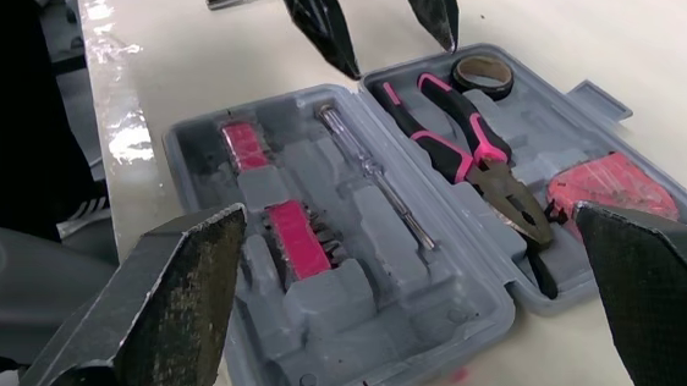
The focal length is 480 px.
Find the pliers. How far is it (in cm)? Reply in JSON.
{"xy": [494, 180], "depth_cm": 26.2}
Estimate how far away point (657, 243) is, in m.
0.074
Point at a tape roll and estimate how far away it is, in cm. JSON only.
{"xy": [488, 75], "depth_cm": 34.5}
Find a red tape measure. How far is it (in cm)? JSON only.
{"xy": [614, 189], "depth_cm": 25.4}
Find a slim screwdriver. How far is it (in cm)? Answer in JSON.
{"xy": [377, 171], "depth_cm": 26.8}
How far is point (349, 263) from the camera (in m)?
0.222
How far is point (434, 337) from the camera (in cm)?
21.2
